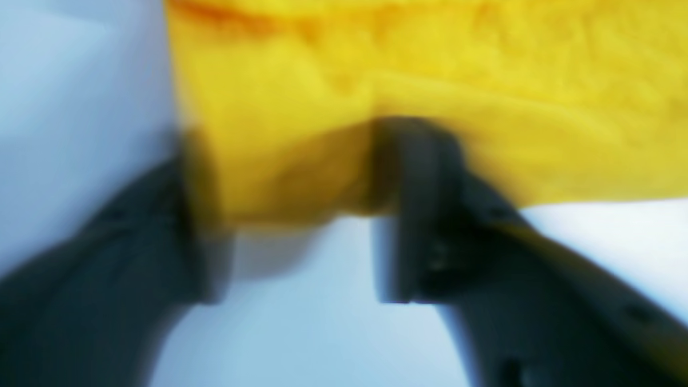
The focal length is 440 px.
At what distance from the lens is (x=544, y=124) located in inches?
4.89

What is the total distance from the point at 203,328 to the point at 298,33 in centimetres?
8.0

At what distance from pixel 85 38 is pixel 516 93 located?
116 millimetres

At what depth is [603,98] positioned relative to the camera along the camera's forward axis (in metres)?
0.127

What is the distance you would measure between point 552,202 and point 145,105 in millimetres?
116

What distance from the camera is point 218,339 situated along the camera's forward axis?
11.4cm

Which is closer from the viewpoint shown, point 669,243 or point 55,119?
point 55,119

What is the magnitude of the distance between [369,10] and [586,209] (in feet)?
0.280

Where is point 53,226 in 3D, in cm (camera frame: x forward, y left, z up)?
(10.4, 7.2, -0.8)

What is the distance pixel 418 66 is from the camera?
0.116m

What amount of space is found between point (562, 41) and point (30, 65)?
0.142 metres

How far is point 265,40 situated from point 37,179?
67mm

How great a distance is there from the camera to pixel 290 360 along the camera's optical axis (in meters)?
0.119

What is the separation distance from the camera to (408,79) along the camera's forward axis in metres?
0.115

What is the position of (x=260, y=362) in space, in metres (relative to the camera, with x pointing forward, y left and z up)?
(0.117, 0.022, -0.045)

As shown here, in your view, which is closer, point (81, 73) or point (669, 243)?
point (81, 73)

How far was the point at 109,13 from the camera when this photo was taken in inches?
4.17

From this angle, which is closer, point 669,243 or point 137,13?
point 137,13

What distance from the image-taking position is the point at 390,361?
4.93 inches

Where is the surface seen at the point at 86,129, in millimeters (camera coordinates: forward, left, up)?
(105, 66, 16)

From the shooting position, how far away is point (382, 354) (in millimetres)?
125
